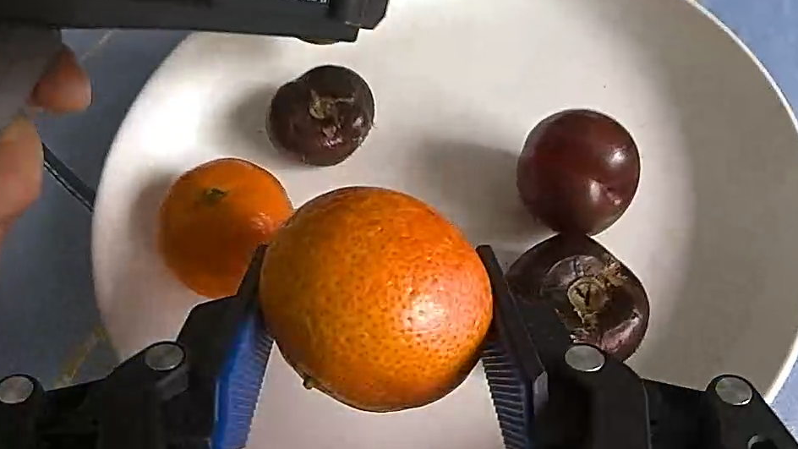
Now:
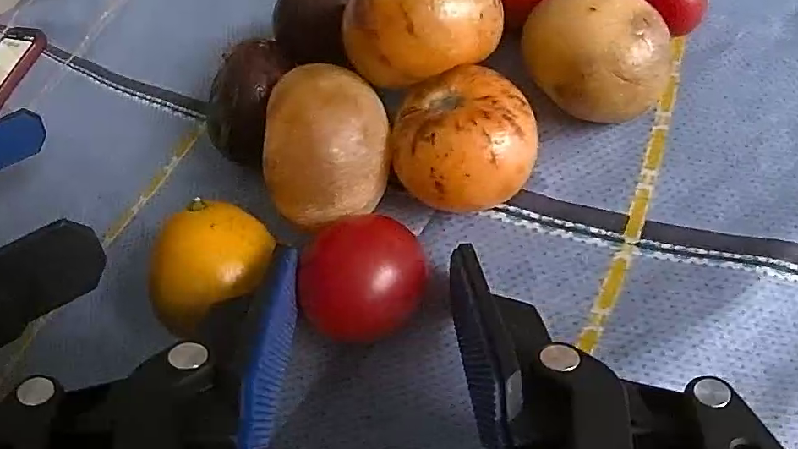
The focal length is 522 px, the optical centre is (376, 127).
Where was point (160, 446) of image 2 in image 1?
on the gripper
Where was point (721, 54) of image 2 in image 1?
out of view
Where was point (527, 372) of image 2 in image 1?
on the gripper
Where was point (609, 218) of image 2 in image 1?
out of view
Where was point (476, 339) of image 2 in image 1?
on the gripper
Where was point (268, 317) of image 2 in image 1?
on the gripper
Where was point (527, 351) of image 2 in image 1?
on the gripper
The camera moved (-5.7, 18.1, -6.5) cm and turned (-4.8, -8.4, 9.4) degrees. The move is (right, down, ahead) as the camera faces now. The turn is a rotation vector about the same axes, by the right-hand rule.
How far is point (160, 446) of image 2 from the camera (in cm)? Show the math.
Same point in image 1: it moves with the camera, so can't triangulate
Depth: about 5.7 cm
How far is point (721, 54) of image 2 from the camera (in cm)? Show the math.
Same point in image 1: out of view, so can't triangulate
Depth: about 13.8 cm
